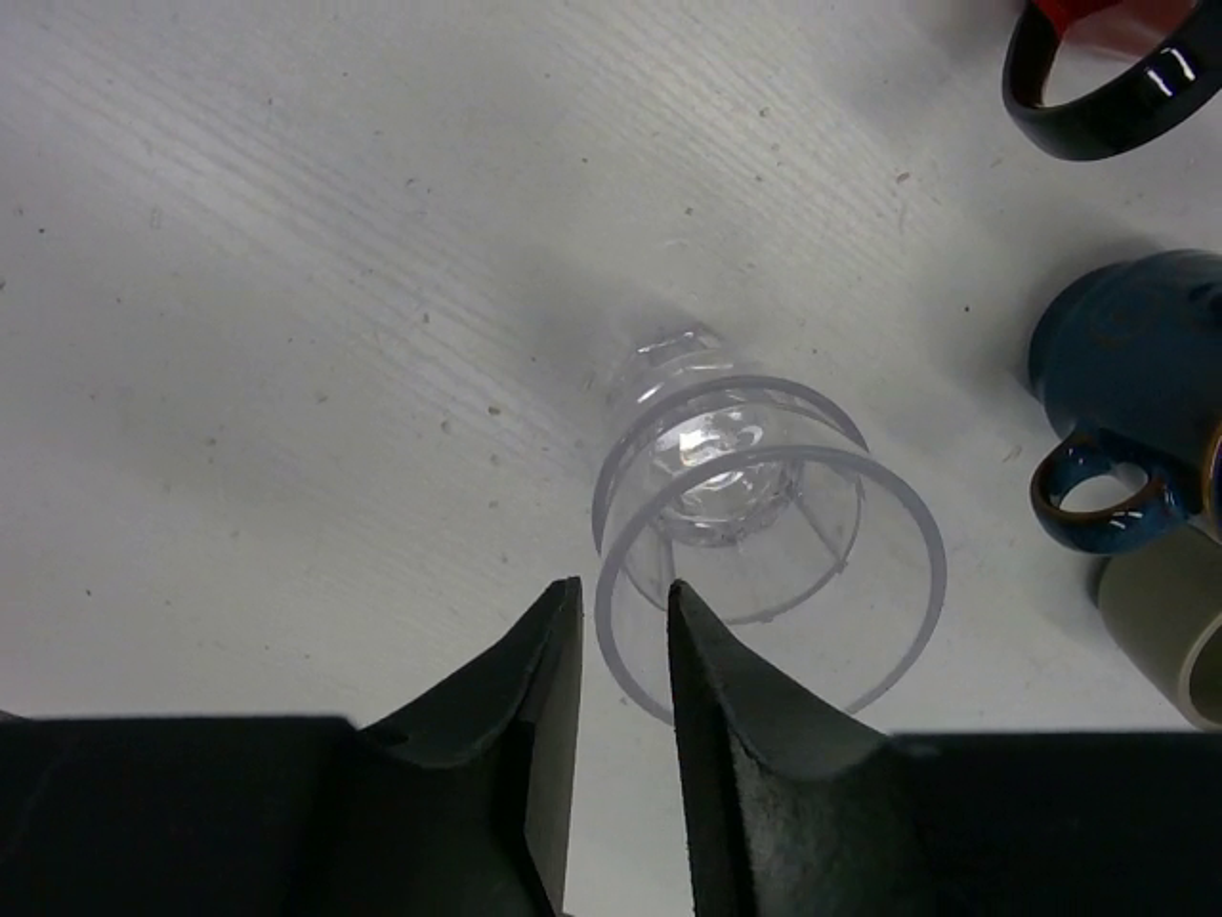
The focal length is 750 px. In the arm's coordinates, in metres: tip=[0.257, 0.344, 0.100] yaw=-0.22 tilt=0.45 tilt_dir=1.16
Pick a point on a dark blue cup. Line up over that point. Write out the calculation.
Dark blue cup: pixel (1127, 348)
Spot straight below the gripper: (596, 409)
Error right in the picture ~ 0.131 m
Error up in the picture ~ 0.028 m
Picture right, in the arm's axes = (cos(yaw), sin(yaw)) = (cos(-0.22), sin(-0.22)) = (0.976, -0.218)
Picture up, in the arm's axes = (-sin(yaw), cos(yaw)) = (0.218, 0.976)
Move = error right * picture right + error up * picture up = 0.131 * (0.976, -0.218) + 0.028 * (0.218, 0.976) = (0.134, -0.001) m
New position = tip + move = (0.257, 0.344) + (0.134, -0.001) = (0.391, 0.343) m
Distance to move = sqrt(0.134**2 + (-0.001)**2) = 0.134 m
Lined up before moving (within 0.02 m)? 0.134 >= 0.02, so no
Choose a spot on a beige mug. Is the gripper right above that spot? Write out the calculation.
Beige mug: pixel (1159, 591)
Spot straight below the gripper: (596, 409)
Error right in the picture ~ 0.181 m
Error up in the picture ~ -0.057 m
Picture right, in the arm's axes = (cos(yaw), sin(yaw)) = (cos(-0.22), sin(-0.22)) = (0.976, -0.218)
Picture up, in the arm's axes = (-sin(yaw), cos(yaw)) = (0.218, 0.976)
Move = error right * picture right + error up * picture up = 0.181 * (0.976, -0.218) + (-0.057) * (0.218, 0.976) = (0.164, -0.095) m
New position = tip + move = (0.257, 0.344) + (0.164, -0.095) = (0.421, 0.249) m
Distance to move = sqrt(0.164**2 + (-0.095)**2) = 0.190 m
Lined up (within 0.02 m)? 0.190 >= 0.02, so no
